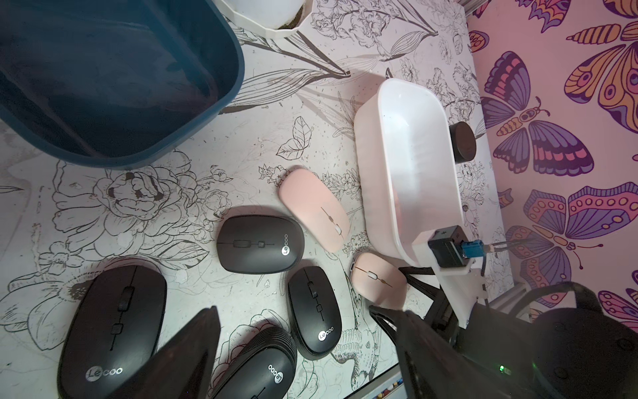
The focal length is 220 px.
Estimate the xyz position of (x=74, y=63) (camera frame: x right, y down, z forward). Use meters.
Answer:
(-0.206, -0.109, 0.196)

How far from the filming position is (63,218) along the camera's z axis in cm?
18.1

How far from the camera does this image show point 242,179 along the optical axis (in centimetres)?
25.8

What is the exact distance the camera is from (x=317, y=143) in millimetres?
316

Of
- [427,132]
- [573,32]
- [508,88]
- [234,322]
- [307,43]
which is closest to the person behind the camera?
[234,322]

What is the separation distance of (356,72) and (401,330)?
374 mm

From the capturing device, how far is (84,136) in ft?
0.628

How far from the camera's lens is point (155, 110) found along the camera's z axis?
221mm

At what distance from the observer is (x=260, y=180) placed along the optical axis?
268 mm

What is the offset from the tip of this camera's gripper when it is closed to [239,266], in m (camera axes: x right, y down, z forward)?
(-0.069, 0.016, 0.129)

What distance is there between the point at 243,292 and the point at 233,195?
3.93 inches

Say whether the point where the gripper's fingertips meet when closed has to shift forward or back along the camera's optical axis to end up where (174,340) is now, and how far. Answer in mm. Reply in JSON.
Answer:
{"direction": "back", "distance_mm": 21}

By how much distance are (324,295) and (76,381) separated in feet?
0.680

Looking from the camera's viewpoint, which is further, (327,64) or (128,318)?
(327,64)

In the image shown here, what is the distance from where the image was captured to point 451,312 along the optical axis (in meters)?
0.245

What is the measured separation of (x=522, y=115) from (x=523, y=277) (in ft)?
1.269

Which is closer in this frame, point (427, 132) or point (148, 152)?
point (148, 152)

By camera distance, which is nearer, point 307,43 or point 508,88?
point 307,43

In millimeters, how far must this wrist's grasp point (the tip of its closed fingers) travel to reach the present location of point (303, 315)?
167

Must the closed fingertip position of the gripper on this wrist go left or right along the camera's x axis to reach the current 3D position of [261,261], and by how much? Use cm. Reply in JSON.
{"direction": "left", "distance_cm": 4.8}

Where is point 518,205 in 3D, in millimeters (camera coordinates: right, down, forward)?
(540, 25, 574)

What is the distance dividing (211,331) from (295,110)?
0.888 feet

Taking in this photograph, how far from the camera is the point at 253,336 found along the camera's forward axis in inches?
9.46

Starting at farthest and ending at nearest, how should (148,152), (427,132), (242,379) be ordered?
(427,132) > (242,379) > (148,152)

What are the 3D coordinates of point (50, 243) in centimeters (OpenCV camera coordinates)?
(-20.3, 3.5, 17.6)

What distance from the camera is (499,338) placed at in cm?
21.9

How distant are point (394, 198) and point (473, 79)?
1.535 ft
